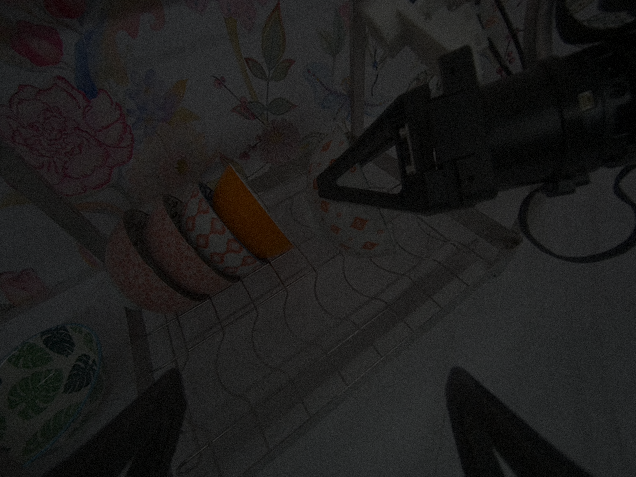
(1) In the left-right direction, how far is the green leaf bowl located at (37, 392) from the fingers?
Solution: 295 mm to the left.
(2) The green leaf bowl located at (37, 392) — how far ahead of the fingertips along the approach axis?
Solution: About 120 mm.
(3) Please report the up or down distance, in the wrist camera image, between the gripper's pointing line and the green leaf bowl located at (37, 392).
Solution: 182 mm down.
